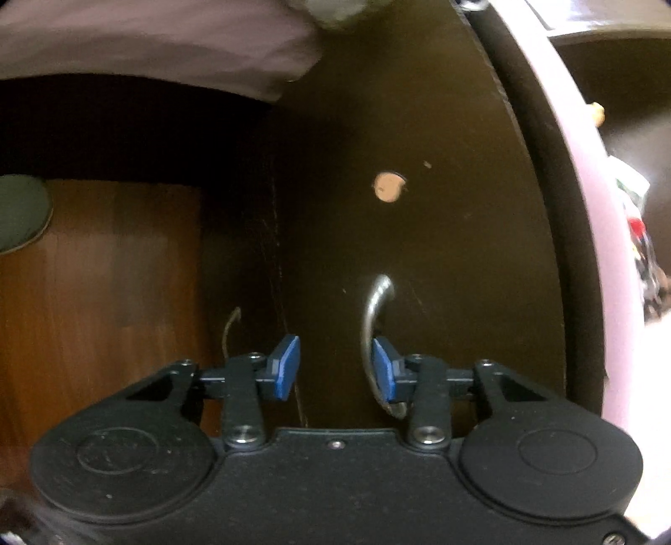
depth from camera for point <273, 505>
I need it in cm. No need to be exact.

approximately 4 centimeters

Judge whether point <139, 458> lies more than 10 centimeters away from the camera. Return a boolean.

false

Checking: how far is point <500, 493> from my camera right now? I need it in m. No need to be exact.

approximately 0.04 meters

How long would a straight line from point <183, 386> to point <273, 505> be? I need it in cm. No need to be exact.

approximately 5 centimeters

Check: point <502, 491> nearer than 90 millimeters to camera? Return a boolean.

true

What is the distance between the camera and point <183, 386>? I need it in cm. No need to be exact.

approximately 8 centimeters

